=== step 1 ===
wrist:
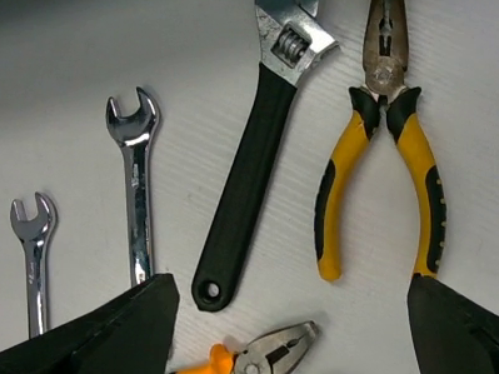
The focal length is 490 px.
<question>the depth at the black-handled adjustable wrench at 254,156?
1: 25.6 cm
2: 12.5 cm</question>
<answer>1</answer>
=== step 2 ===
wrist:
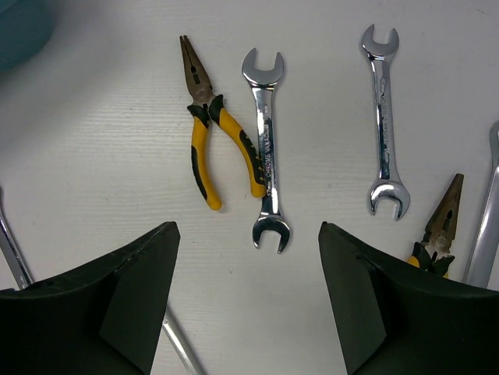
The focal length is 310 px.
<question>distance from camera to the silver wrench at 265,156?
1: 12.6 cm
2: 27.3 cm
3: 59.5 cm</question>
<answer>2</answer>
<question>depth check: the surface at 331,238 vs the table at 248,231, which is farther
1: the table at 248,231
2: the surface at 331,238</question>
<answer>1</answer>
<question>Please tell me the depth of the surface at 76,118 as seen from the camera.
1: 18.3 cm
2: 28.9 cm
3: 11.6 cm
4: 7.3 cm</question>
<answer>2</answer>
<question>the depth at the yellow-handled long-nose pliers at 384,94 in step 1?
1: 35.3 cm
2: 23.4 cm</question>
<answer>2</answer>
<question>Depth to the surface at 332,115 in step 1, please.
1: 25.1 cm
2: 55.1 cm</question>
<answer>1</answer>
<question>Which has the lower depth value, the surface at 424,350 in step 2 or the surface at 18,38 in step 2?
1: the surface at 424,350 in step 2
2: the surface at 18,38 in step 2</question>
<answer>1</answer>
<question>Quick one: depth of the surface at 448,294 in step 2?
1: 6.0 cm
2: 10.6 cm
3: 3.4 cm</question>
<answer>1</answer>
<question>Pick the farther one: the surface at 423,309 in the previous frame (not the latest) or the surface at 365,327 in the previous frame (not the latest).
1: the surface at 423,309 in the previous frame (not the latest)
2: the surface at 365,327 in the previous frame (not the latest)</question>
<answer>2</answer>
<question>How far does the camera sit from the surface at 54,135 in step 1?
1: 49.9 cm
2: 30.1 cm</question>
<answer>2</answer>
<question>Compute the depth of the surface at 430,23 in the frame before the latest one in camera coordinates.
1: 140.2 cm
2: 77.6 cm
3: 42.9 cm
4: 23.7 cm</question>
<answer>4</answer>
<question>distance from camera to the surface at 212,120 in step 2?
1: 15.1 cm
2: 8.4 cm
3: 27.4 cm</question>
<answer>3</answer>
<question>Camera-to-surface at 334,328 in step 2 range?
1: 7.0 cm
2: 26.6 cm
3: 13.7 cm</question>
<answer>2</answer>
